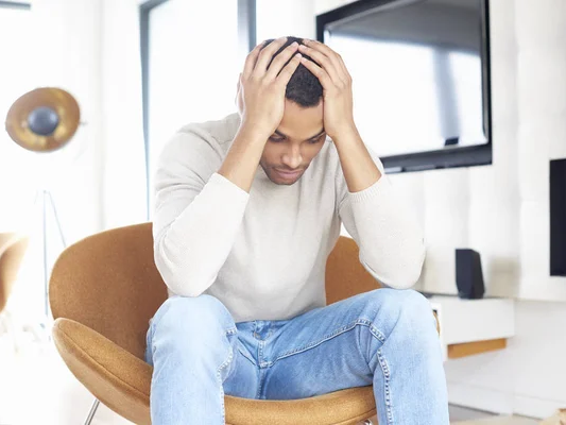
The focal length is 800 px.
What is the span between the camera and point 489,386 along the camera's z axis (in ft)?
10.3

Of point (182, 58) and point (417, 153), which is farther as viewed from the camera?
point (182, 58)

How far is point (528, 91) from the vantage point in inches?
112

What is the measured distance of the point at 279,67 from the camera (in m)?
1.49

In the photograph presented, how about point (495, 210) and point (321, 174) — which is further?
point (495, 210)

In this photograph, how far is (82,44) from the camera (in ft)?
21.8

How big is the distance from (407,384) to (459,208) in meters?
1.91

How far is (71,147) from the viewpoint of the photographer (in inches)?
246

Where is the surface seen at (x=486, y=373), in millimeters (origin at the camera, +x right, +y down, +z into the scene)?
(805, 635, 3153)

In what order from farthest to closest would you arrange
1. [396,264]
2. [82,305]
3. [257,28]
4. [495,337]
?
[257,28]
[495,337]
[82,305]
[396,264]

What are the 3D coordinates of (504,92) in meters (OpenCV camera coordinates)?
(0.82, -0.44, 2.97)

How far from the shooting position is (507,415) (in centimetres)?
301

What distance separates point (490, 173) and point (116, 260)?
1.63 m

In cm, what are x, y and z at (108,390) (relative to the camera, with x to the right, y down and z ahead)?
(-34, 35, 158)

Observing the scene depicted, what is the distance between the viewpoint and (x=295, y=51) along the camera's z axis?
1511 millimetres

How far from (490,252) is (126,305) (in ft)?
5.24

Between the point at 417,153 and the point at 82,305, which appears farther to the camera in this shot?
the point at 417,153

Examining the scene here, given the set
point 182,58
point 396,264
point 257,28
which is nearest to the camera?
point 396,264

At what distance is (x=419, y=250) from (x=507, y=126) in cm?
159

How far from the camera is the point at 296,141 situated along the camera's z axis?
1.52 metres

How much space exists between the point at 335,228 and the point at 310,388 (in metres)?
0.36

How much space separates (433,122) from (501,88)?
385 mm

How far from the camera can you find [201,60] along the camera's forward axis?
18.2ft
